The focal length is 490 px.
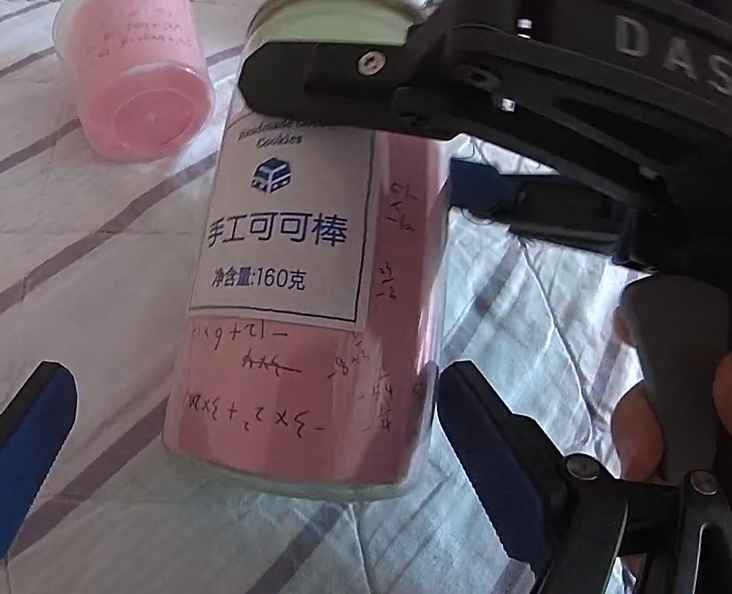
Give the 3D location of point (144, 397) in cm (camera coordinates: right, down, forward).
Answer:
(-6.7, 3.3, 13.7)

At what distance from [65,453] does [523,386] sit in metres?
0.165

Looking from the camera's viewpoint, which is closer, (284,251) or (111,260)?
(284,251)

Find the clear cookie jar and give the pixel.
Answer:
(310, 249)

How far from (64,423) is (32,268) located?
0.079m

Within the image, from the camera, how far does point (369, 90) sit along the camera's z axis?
0.089 meters

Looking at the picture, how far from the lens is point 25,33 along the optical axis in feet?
0.649

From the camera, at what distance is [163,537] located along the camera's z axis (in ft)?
0.389

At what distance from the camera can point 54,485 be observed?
113 millimetres

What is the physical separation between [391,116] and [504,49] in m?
0.036

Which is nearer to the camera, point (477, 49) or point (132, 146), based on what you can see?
point (477, 49)

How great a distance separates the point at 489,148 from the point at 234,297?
0.205 metres

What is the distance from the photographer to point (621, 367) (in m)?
0.206

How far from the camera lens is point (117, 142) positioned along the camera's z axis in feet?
0.540

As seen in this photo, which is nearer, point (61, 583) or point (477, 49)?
point (477, 49)

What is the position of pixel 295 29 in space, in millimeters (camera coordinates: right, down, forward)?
(-17, -73, 118)

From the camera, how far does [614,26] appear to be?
5.9 centimetres

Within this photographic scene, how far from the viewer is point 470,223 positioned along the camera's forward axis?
0.736 feet
